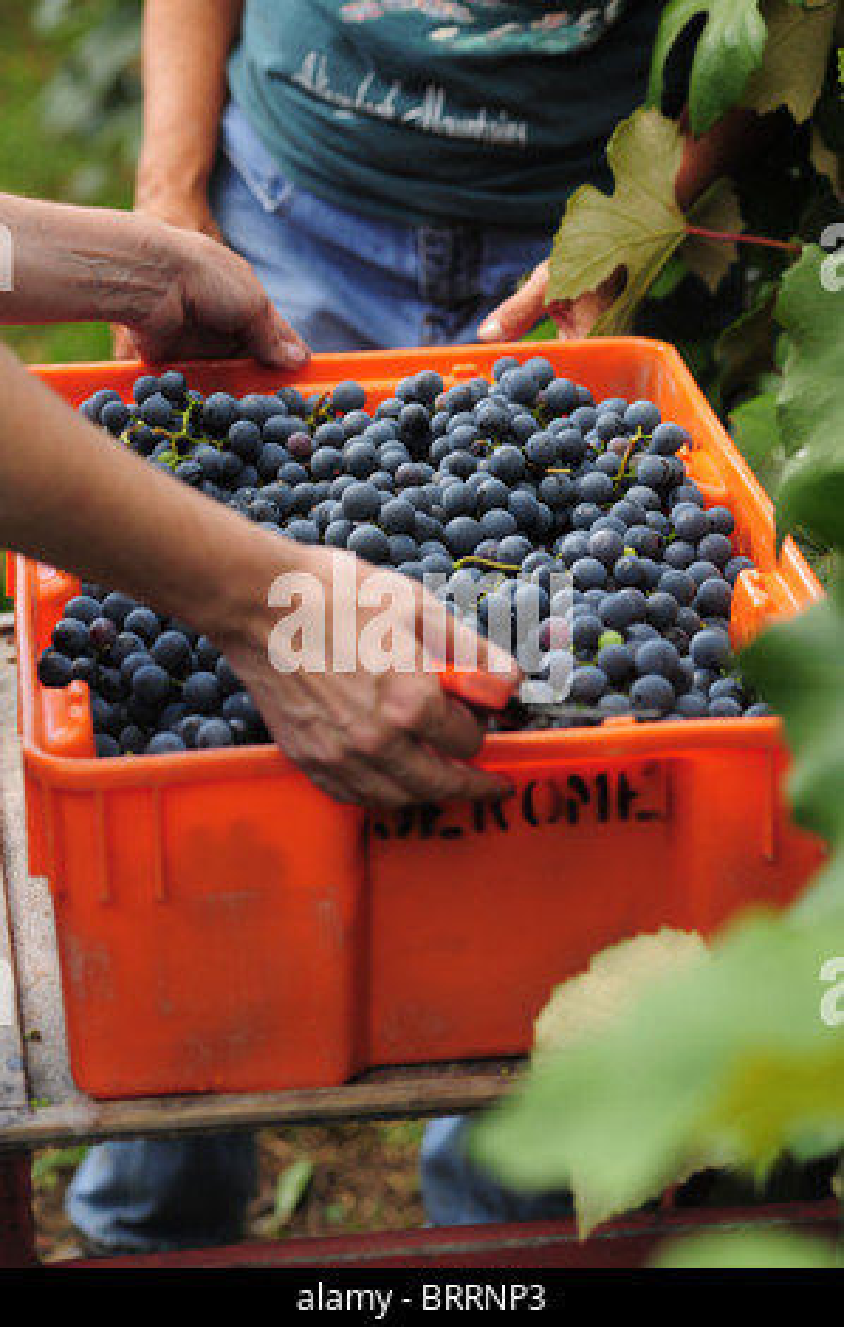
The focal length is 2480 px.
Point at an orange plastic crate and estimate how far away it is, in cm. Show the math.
Location: (410, 893)
Edges: (66, 978), (817, 594)
Apparent span = √((817 − 66)² + (978 − 594)²) = 843 px
Real span ≈ 44.4 cm
Depth = focal length × real span / apparent span = 2480 × 44.4 / 843 = 130.6 cm
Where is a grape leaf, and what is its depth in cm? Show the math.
Location: (622, 221)
Edges: (594, 334), (664, 117)
Apparent span = √((664 − 594)² + (334 − 117)²) = 228 px
Real span ≈ 16.2 cm
Depth = focal length × real span / apparent span = 2480 × 16.2 / 228 = 176.2 cm
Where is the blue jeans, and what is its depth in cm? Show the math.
Location: (331, 317)
Edges: (230, 1240), (357, 215)
Apparent span = √((357 − 230)² + (1240 − 215)²) = 1033 px
Real span ≈ 81.9 cm
Depth = focal length × real span / apparent span = 2480 × 81.9 / 1033 = 196.6 cm
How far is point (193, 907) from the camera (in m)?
1.28
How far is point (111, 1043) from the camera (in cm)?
130.2
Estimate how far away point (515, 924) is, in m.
1.33
